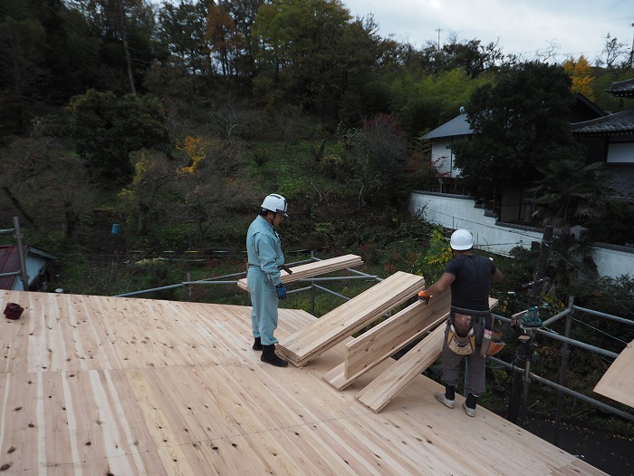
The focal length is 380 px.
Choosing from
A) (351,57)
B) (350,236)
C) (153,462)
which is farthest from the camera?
(351,57)

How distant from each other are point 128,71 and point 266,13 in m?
10.1

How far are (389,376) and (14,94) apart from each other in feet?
76.4

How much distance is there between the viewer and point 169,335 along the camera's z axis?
13.8 feet

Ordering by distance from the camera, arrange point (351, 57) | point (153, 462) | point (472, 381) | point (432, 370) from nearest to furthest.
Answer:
point (153, 462), point (472, 381), point (432, 370), point (351, 57)

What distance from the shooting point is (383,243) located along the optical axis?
15086mm

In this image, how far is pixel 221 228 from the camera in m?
14.6

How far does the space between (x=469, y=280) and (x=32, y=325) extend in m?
4.29

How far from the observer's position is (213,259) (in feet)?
43.7

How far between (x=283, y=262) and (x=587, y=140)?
46.0ft

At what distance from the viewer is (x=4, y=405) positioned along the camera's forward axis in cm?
247

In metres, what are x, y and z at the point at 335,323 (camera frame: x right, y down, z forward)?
(0.19, 0.88, 3.96)

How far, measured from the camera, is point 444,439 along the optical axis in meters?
2.75

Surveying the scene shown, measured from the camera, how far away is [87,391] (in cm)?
277

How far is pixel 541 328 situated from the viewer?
333cm

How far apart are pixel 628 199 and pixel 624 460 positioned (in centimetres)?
646

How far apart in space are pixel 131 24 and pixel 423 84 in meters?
19.7

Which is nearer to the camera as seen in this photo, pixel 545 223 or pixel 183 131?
pixel 545 223

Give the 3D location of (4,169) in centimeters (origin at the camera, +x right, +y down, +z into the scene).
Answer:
(-949, -209, 1161)

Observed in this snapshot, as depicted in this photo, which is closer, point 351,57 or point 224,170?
point 224,170

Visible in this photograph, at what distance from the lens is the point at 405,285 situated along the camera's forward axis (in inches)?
164

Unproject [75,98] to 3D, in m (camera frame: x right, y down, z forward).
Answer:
(-10.41, -6.02, 16.52)

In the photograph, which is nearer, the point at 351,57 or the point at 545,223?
the point at 545,223
